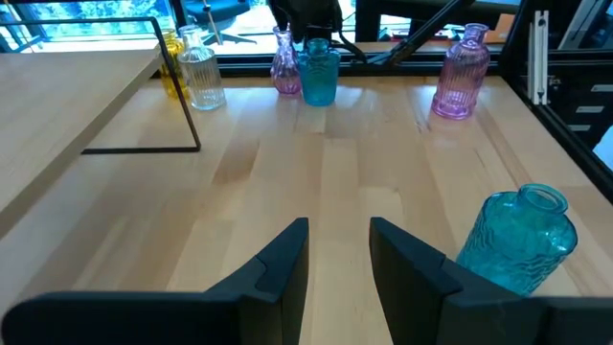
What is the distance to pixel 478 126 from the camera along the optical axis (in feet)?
1.489

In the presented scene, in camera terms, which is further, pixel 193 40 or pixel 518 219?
pixel 193 40

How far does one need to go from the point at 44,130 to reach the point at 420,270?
0.282 metres

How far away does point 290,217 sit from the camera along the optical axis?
0.344 metres

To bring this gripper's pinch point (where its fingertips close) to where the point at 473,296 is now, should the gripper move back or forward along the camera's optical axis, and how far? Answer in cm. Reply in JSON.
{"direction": "back", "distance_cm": 5.3}

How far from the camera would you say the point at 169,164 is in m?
0.420

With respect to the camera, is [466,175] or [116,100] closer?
[116,100]

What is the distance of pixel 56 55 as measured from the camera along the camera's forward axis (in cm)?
34.6

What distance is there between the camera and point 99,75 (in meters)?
0.300

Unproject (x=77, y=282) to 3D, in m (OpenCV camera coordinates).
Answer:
(-0.223, 0.102, 0.295)

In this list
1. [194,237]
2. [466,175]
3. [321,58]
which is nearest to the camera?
[194,237]

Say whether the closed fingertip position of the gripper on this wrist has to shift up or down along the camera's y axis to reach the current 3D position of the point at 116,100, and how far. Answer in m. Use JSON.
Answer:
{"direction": "up", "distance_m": 0.085}

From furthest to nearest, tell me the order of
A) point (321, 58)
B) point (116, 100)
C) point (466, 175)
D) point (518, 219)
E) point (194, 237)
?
1. point (321, 58)
2. point (466, 175)
3. point (194, 237)
4. point (116, 100)
5. point (518, 219)

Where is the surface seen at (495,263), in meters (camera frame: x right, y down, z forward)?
(0.142, 0.066, 0.234)

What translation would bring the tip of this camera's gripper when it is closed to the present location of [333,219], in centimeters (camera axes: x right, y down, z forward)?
(1.7, 2.9, 22.8)

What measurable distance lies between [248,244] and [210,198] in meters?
0.087

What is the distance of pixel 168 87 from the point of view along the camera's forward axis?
1.791ft

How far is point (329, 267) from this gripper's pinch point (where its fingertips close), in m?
0.199

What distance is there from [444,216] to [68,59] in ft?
1.453

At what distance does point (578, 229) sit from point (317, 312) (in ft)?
0.923

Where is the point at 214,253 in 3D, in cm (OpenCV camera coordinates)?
(-9.6, 7.8, 31.3)

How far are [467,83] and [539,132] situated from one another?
0.406ft

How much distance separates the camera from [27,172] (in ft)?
0.640

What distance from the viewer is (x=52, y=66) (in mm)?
323

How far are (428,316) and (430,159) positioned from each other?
36.8cm

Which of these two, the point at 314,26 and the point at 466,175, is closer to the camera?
the point at 466,175

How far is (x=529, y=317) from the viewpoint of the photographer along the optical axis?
3.9 centimetres
